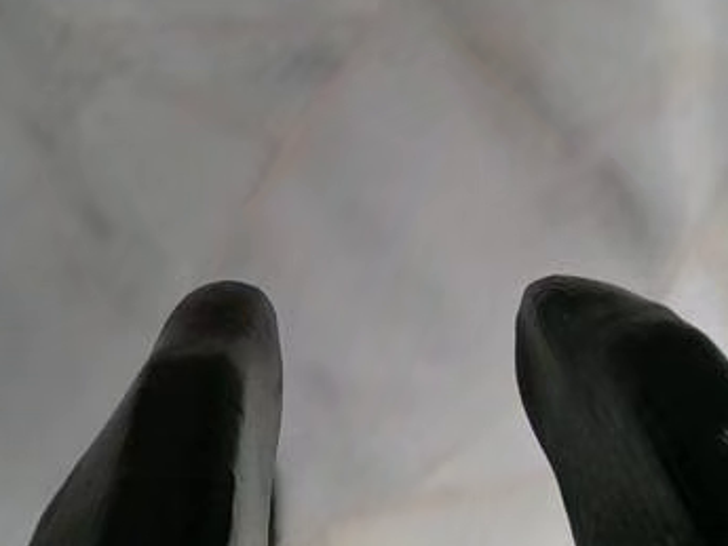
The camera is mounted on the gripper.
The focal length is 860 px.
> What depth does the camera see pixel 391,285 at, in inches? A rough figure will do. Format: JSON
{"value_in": 27}
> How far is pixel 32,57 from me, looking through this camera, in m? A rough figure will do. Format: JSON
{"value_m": 0.73}
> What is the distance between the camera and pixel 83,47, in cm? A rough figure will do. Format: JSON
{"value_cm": 72}
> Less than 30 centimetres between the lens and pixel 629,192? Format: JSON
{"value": false}
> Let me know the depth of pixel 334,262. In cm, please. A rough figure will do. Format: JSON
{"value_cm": 68}
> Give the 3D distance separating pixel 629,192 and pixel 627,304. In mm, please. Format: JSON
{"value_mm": 657}
